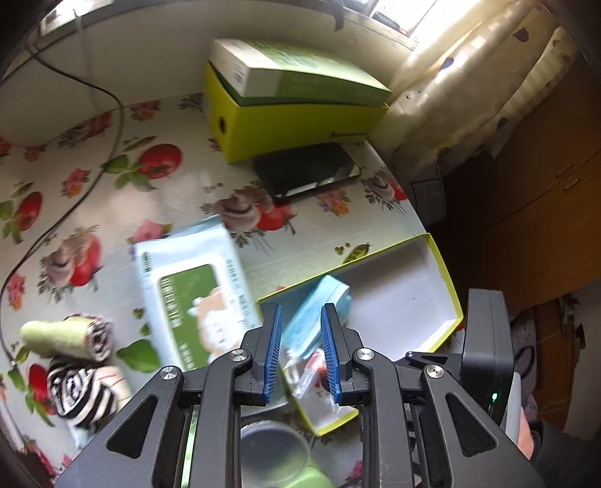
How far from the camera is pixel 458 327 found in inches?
12.41

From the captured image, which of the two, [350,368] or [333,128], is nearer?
[350,368]

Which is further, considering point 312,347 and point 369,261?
point 369,261

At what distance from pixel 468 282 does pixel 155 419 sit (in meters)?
1.106

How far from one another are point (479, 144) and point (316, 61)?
27.99 inches

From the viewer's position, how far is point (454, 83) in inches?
10.03

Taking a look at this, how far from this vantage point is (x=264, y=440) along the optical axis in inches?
5.48

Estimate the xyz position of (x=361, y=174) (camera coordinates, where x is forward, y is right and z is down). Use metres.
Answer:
(0.364, 0.105, -0.130)

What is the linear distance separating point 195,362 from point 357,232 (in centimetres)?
25.5

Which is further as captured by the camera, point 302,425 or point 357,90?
point 357,90

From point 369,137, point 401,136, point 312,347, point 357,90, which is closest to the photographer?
point 312,347

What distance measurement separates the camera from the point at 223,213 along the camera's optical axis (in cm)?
26.0

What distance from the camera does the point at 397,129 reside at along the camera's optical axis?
0.373 metres

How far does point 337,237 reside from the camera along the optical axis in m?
0.299

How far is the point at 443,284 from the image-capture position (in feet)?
1.024

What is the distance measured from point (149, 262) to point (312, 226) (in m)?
0.197

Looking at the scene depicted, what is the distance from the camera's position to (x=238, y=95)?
0.201 m

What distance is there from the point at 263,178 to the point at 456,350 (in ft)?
1.353

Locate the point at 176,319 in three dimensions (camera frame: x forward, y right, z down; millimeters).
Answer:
(148, -90, 49)

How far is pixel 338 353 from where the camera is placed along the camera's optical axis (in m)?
0.081

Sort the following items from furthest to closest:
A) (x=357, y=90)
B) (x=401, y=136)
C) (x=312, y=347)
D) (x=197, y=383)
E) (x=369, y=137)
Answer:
(x=369, y=137) > (x=401, y=136) > (x=357, y=90) > (x=312, y=347) > (x=197, y=383)

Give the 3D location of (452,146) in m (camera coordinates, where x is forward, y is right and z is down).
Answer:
(0.383, 0.333, -0.229)
